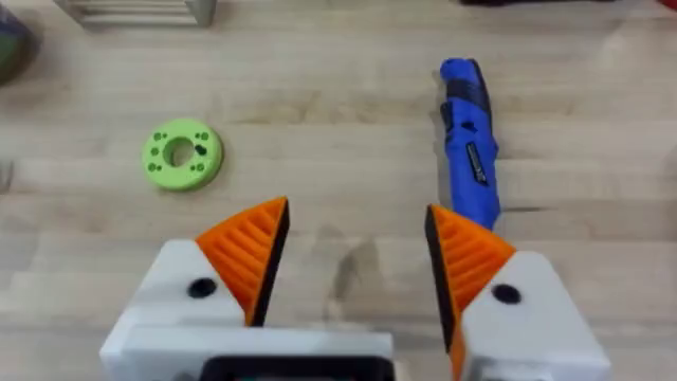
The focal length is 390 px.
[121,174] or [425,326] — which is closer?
[425,326]

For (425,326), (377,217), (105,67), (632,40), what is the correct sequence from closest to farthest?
(425,326) < (377,217) < (632,40) < (105,67)

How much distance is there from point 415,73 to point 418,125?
6.9 cm

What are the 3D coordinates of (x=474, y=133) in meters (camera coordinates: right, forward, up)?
(0.138, 0.408, 0.054)

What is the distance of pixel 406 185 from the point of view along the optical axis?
0.438 metres

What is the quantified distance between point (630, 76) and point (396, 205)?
0.317 meters

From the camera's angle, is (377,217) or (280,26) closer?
(377,217)

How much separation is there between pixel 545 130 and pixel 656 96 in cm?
13.4

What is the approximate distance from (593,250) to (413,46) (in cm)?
31.1

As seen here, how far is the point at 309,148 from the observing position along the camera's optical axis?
1.505 feet

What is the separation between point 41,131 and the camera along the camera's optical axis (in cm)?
49.1

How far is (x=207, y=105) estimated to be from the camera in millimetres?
485

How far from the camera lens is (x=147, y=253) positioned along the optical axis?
1.447 ft

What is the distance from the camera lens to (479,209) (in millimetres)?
384

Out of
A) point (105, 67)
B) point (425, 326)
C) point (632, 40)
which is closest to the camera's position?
point (425, 326)

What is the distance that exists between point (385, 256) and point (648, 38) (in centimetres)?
41.2

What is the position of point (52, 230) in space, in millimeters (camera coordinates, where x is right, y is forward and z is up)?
(-343, 455, -53)

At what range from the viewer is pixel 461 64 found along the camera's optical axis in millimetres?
435

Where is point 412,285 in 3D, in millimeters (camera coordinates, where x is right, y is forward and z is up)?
(73, 411, -106)

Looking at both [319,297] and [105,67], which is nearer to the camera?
[319,297]

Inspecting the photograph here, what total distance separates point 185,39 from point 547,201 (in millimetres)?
490

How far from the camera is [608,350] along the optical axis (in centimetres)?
38.2

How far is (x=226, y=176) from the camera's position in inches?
18.01
